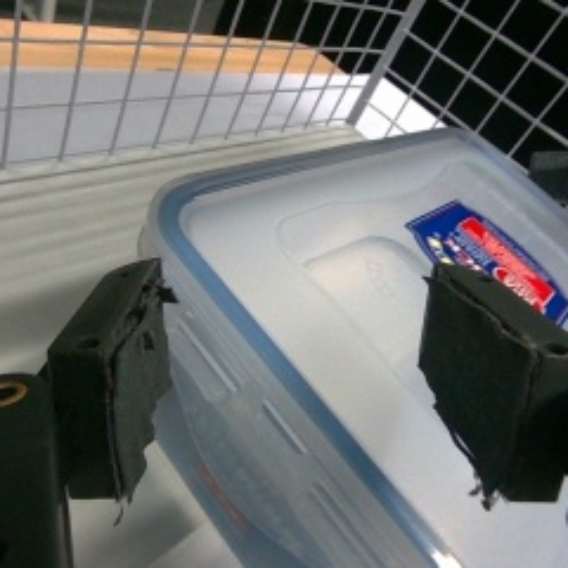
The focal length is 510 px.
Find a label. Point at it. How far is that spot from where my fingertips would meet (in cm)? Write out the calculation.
Where the fingertips would meet: pixel (295, 313), depth: about 11.2 cm
Label: pixel (495, 259), depth: about 20.4 cm
Ahead = object depth - fingertip depth = 20.4 - 11.2 = 9.2 cm
Right of the fingertips: about 8.9 cm
Down from the fingertips: about -1.6 cm
Distance = sqrt(ahead^2 + right^2 + down^2) = sqrt(9.2^2 + 8.9^2 + (-1.6)^2) = 12.9 cm
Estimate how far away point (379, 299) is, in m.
0.166
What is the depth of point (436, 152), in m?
0.232
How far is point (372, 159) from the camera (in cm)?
21.1
